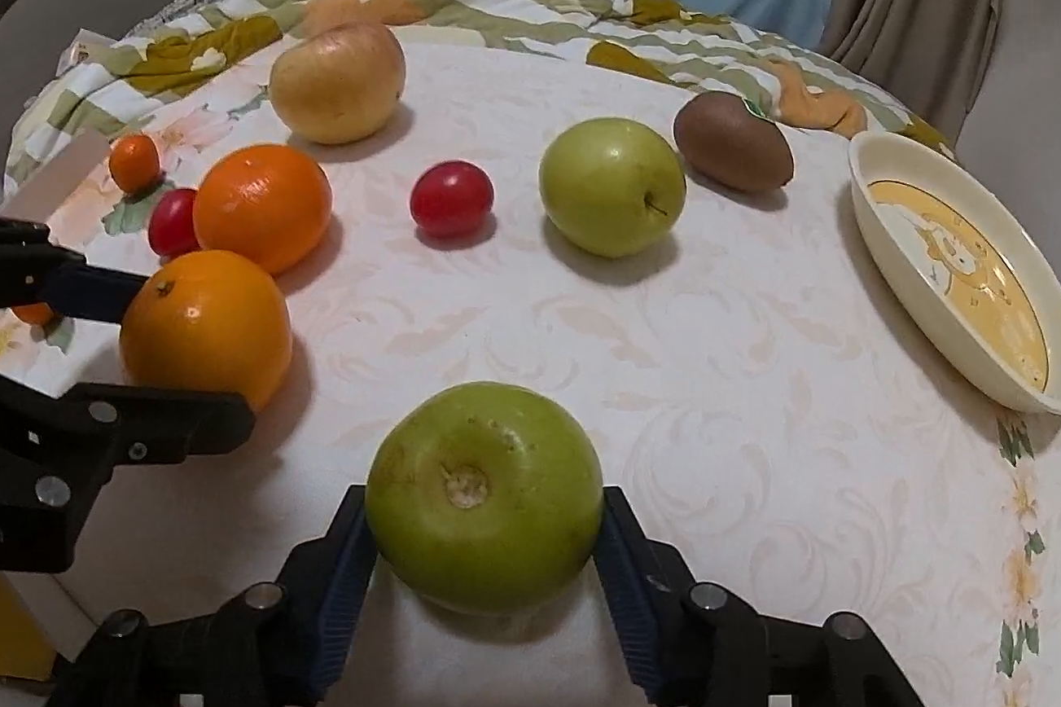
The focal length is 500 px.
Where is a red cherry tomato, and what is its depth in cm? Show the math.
Pixel: (450, 201)
Opposite edges: (409, 199), (493, 199)
Size in the image = 493 - 409 = 84 px
Physical size ≈ 3.2 cm
Depth = focal length × physical size / size in the image = 500 × 3.2 / 84 = 19.0 cm
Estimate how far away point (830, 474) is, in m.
0.135
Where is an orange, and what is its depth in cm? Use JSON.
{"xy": [265, 198], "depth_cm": 16.0}
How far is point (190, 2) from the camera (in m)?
0.870
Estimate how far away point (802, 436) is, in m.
0.143
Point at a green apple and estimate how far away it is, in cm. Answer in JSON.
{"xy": [482, 507], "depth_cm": 9.0}
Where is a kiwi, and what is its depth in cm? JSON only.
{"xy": [726, 142], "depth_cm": 19.2}
